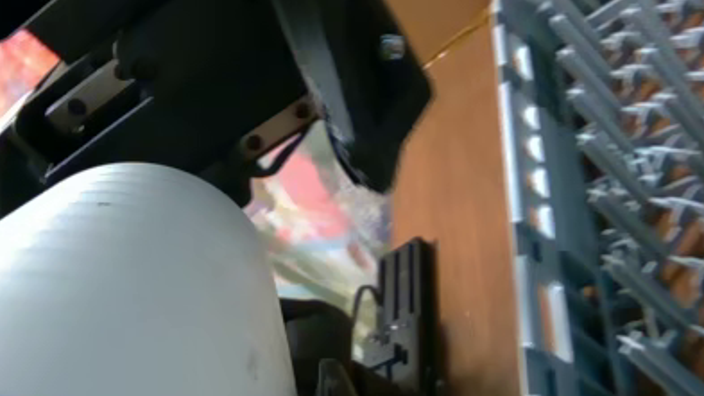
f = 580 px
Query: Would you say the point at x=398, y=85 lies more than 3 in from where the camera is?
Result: yes
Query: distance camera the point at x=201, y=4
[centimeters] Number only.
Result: 15.8
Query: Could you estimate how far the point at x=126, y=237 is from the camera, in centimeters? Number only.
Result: 8.3
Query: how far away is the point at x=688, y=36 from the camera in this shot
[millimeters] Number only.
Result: 504
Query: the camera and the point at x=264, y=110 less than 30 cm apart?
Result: yes
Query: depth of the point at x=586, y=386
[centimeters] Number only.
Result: 36.0
